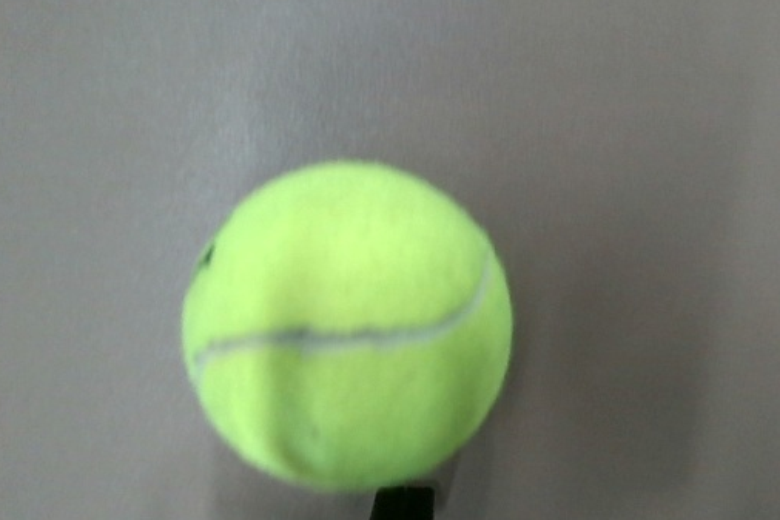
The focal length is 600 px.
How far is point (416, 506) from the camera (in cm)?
14.9
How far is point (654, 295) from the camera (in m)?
0.159
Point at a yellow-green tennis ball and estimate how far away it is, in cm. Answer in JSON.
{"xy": [349, 307], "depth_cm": 9.7}
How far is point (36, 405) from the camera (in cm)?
14.7
